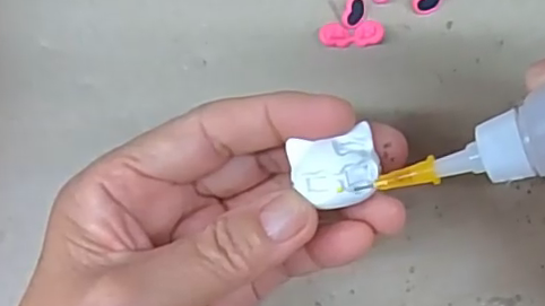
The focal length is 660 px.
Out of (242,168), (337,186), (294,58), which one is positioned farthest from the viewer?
(294,58)

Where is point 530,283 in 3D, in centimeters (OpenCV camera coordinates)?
(9.6, 4.9, 23.7)

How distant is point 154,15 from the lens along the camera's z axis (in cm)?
26.2

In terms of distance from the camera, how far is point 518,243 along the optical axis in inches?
9.36

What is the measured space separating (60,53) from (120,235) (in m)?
0.10

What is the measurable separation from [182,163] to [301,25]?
0.09m

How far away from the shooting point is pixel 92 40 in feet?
0.86

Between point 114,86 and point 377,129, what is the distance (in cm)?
11.5

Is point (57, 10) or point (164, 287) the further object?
point (57, 10)

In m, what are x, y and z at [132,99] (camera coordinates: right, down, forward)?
(-0.053, -0.020, 0.257)

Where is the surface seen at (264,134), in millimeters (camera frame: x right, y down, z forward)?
(-2, -5, 193)

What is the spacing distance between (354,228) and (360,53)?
0.09 m

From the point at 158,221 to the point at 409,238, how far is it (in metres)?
0.09

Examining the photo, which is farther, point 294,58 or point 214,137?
point 294,58

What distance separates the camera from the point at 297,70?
253 mm

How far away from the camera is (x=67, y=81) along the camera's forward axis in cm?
26.1

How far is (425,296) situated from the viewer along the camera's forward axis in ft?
0.78

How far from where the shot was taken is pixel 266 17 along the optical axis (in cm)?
25.7

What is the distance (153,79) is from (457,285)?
0.14 metres

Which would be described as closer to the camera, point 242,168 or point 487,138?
point 487,138

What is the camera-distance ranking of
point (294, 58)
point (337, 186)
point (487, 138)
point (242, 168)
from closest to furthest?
point (487, 138) < point (337, 186) < point (242, 168) < point (294, 58)

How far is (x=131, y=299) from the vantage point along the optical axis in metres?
0.17

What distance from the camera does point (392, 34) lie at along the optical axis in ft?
0.82
